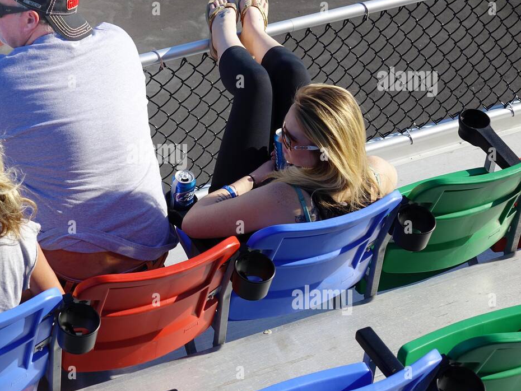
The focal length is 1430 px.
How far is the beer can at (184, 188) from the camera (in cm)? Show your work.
Endpoints: (183, 170), (183, 211)
Physical size ≈ 17.6 cm
Size in pixels = 211 - 170 = 41 px
Depth = focal length * physical size / size in pixels = 1430 * 17.6 / 41 = 613.9 cm
